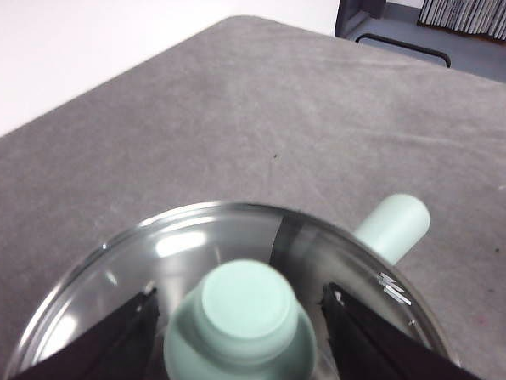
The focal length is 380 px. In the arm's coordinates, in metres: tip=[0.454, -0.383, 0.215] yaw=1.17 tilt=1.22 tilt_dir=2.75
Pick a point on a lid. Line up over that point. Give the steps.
Lid: pixel (175, 246)
Going straight down, the gripper lands at: (243, 297)
Error right in the picture ~ -0.032 m
Error up in the picture ~ 0.050 m
Picture right, in the arm's axes = (cos(yaw), sin(yaw)) = (cos(1.17), sin(1.17)) = (0.390, 0.921)
Picture up, in the arm's axes = (-sin(yaw), cos(yaw)) = (-0.921, 0.390)
Move = error right * picture right + error up * picture up = -0.032 * (0.390, 0.921) + 0.050 * (-0.921, 0.390) = (-0.059, -0.010) m
New position = tip + move = (0.454, -0.383) + (-0.059, -0.010) = (0.395, -0.393) m
Distance to move = sqrt((-0.059)**2 + (-0.010)**2) = 0.060 m
Already lined up (within 0.02 m)? 0.060 >= 0.02, so no
